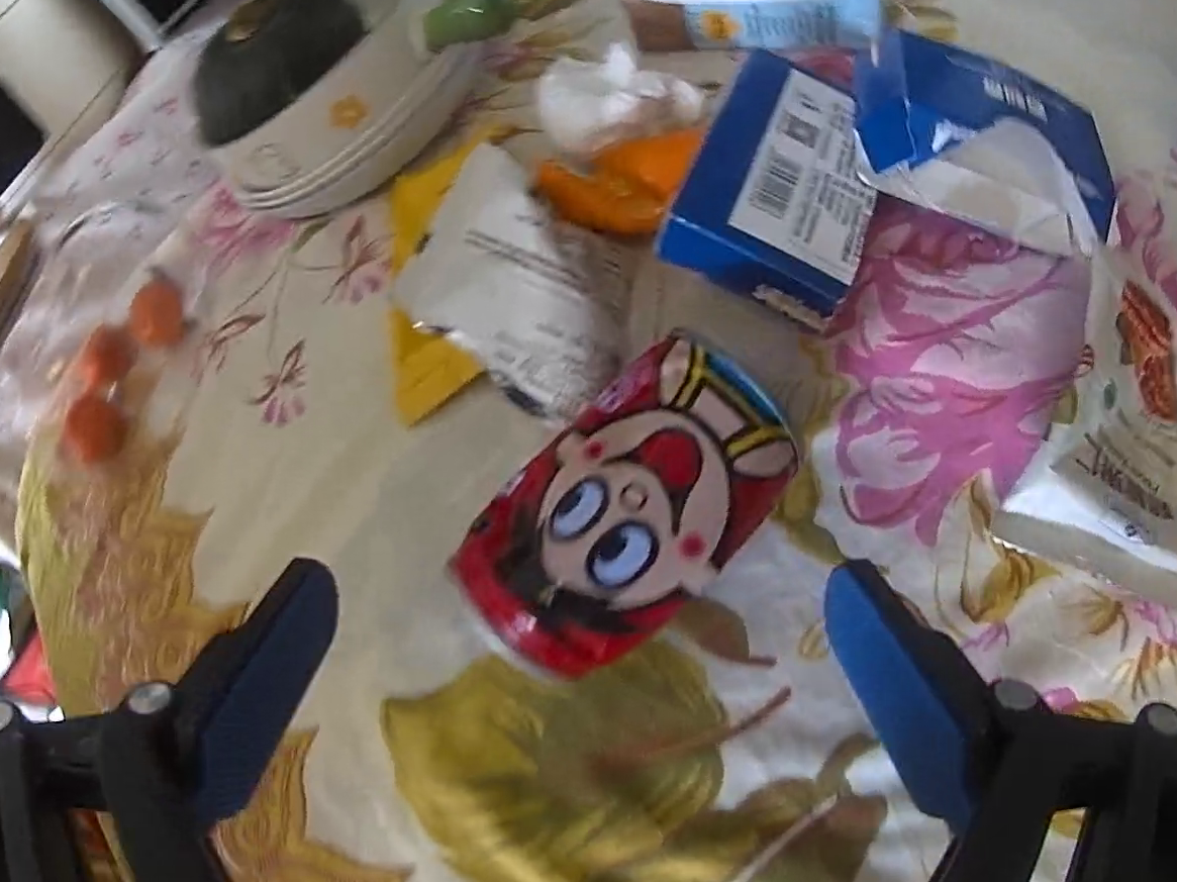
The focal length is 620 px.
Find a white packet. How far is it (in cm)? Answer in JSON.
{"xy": [514, 287], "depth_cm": 18.8}
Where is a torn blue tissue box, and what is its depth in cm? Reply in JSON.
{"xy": [989, 135], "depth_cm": 15.6}
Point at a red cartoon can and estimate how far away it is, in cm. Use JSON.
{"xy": [635, 499], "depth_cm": 13.2}
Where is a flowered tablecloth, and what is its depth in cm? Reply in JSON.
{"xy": [504, 822], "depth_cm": 14.8}
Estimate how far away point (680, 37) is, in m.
0.26
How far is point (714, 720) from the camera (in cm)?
14.6
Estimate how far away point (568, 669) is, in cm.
13.2
